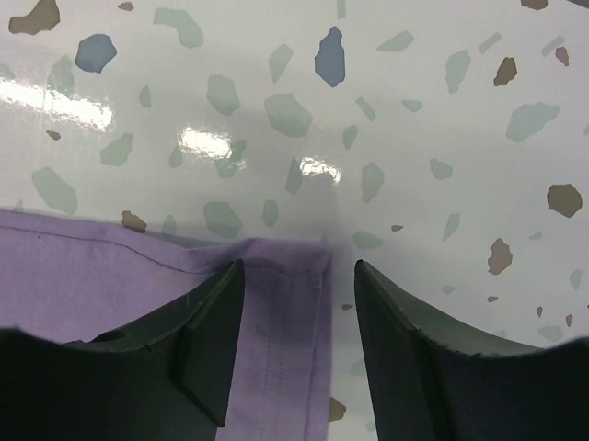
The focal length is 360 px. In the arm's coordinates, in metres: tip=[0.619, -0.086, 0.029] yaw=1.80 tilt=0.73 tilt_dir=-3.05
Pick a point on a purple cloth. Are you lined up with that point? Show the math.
Purple cloth: pixel (78, 277)
Where the gripper would land if it went straight down: (296, 264)
Error right in the picture: about -0.092 m
Error up in the picture: about -0.004 m
Picture right, in the arm's axes = (cos(yaw), sin(yaw)) = (cos(1.80), sin(1.80)) = (-0.227, 0.974)
Picture up, in the arm's axes = (-sin(yaw), cos(yaw)) = (-0.974, -0.227)
Move = error right * picture right + error up * picture up = -0.092 * (-0.227, 0.974) + (-0.004) * (-0.974, -0.227) = (0.025, -0.089) m
Target = tip + move = (0.619, -0.086) + (0.025, -0.089) = (0.644, -0.175) m
Length of the move = sqrt(0.025^2 + (-0.089)^2) = 0.092 m
Lined up (within 0.02 m)? 0.092 >= 0.02, so no
